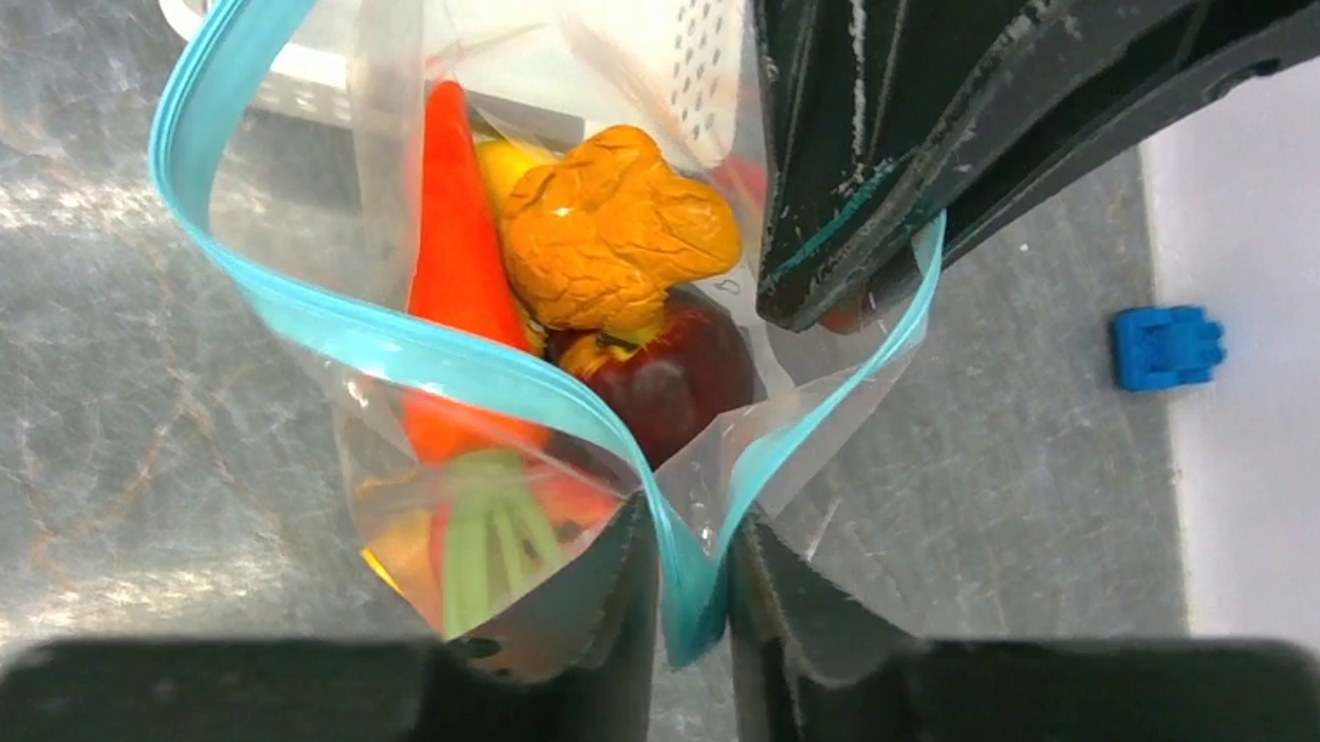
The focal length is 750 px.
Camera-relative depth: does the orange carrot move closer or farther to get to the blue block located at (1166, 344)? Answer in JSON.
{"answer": "farther"}
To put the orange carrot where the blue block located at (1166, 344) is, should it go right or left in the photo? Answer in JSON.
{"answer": "right"}
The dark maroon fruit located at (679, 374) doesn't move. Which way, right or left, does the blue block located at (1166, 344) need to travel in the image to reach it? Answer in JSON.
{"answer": "left"}
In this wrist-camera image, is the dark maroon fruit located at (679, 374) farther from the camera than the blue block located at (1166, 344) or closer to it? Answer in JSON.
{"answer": "closer"}
